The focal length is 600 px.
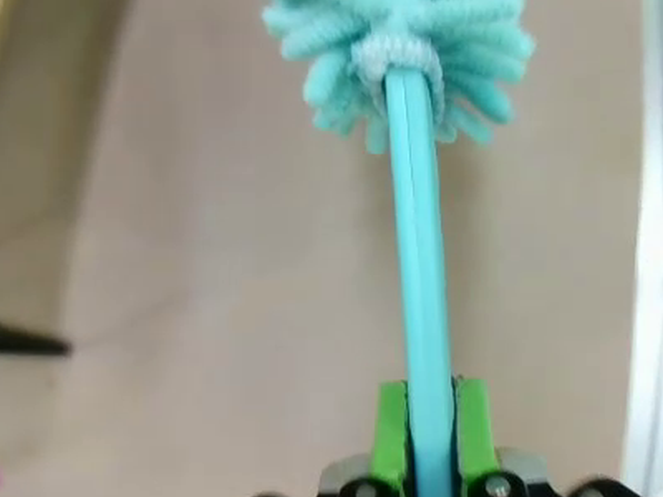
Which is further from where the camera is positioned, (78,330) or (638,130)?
(78,330)

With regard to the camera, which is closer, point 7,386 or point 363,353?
point 363,353

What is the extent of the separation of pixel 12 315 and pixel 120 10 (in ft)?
0.86

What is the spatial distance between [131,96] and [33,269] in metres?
0.15

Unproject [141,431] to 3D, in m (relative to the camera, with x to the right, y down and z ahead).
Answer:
(-0.136, 0.129, 0.400)

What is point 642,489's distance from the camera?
45.8 centimetres

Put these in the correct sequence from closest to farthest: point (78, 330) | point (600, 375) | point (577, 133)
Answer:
1. point (600, 375)
2. point (577, 133)
3. point (78, 330)

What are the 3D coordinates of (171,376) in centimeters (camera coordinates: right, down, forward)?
(-11.2, 8.9, 40.4)

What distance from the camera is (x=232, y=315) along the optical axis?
1.325ft

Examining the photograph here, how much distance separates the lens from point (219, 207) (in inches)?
16.44

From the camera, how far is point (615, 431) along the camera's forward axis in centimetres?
35.2

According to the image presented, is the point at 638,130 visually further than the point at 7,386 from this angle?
No

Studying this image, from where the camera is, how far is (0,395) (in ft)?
1.39

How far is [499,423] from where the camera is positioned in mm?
366

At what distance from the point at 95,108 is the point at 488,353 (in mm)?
348

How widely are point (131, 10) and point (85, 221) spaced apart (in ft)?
0.58

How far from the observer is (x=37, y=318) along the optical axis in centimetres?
42.7

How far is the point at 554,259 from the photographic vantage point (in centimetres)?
37.7

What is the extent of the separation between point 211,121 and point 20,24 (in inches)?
9.25

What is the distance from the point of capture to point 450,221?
0.39 meters

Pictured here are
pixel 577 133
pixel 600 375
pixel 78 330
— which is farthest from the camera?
pixel 78 330

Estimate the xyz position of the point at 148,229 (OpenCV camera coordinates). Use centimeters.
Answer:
(-13.3, -1.4, 42.3)

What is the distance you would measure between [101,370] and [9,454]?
0.386 feet
